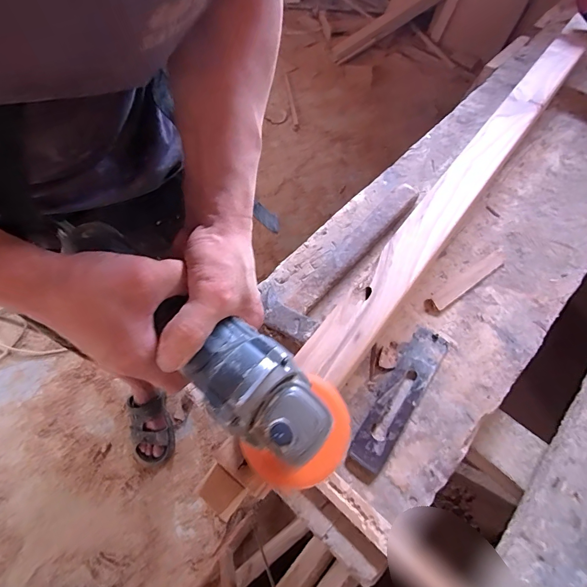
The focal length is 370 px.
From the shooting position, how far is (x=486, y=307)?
18.17 inches

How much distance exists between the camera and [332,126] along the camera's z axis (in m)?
1.732

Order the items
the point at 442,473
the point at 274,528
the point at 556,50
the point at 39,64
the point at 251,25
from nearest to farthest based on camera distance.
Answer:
the point at 39,64, the point at 251,25, the point at 442,473, the point at 556,50, the point at 274,528

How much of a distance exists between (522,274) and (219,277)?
421 millimetres

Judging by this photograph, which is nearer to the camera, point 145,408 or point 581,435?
point 581,435

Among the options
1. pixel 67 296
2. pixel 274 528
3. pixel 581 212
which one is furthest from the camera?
pixel 274 528

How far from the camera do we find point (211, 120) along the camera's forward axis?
28.4 centimetres

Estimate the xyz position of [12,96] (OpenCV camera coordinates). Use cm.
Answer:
(-14.7, -10.3, 19.3)

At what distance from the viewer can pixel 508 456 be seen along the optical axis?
41.6 centimetres

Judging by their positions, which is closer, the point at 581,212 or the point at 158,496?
the point at 581,212

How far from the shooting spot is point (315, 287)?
45.1 centimetres

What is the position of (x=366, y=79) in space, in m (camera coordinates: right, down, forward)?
(0.365, -1.068, 1.847)

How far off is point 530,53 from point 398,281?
0.657m

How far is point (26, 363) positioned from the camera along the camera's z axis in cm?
113.7

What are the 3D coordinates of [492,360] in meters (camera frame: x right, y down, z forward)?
(0.231, 0.077, 0.429)

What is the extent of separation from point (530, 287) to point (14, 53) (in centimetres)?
54.3

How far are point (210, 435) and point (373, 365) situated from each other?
741 millimetres

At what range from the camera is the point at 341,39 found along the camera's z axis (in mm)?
1981

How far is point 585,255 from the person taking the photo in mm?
508

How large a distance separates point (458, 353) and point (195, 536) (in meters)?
0.840

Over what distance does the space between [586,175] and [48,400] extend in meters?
1.379

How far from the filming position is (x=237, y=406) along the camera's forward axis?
238 mm

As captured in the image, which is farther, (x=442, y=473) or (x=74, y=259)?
(x=442, y=473)
